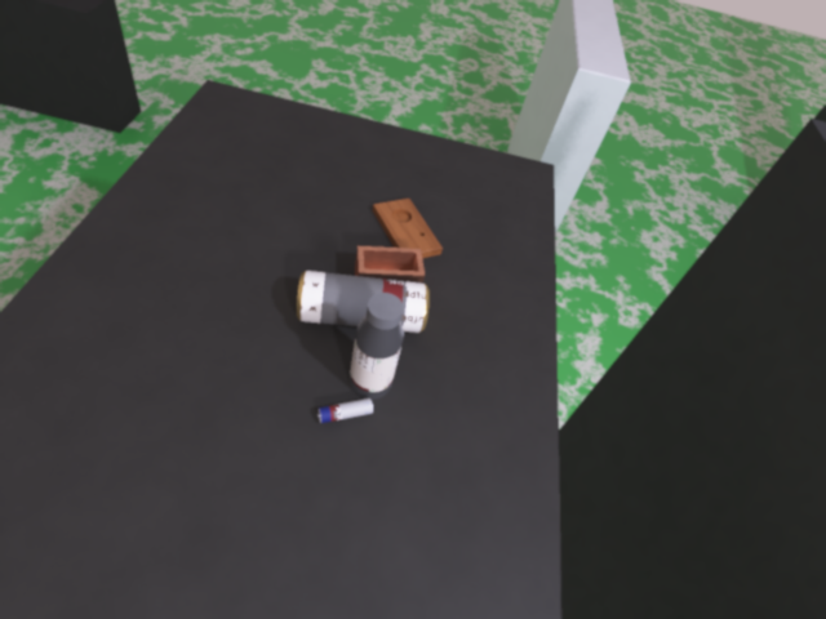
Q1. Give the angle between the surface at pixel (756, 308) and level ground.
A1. Approximately 90 degrees

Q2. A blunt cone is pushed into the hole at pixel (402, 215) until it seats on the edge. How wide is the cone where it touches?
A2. Approximately 26 millimeters

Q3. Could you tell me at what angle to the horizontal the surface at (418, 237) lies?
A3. Approximately 1 degree

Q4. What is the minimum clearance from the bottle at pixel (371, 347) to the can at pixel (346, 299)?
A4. Approximately 33 millimeters

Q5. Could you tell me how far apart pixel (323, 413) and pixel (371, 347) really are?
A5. Approximately 84 millimeters

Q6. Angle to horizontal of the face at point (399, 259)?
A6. Approximately 90 degrees

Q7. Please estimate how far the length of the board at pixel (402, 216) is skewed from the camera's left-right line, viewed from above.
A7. Approximately 65 degrees

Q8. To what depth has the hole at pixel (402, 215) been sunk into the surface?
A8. Approximately 7 millimeters

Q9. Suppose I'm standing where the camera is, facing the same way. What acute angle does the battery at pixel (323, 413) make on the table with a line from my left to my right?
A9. Approximately 17 degrees

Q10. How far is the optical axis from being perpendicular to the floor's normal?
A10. Approximately 49 degrees

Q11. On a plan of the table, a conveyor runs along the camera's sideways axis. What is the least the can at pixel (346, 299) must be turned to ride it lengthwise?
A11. Approximately 0 degrees

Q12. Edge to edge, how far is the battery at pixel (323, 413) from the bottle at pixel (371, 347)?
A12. Approximately 4 millimeters

